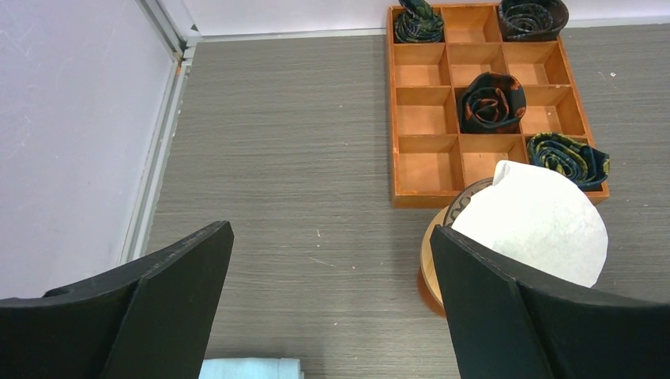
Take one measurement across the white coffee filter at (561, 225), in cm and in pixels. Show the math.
Real size ~ 9.0 cm
Opposite edges: (479, 192), (607, 245)
Apparent size = sqrt((607 - 479)**2 + (245 - 192)**2) = 139 px
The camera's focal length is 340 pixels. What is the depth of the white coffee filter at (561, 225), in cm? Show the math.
Depth = focal length * real size / apparent size = 340 * 9.0 / 139 = 22.0 cm
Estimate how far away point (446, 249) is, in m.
0.129
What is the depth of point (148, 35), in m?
0.583
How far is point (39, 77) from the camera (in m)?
0.386
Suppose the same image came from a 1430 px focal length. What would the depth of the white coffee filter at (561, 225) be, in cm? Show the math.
Depth = focal length * real size / apparent size = 1430 * 9.0 / 139 = 92.6 cm
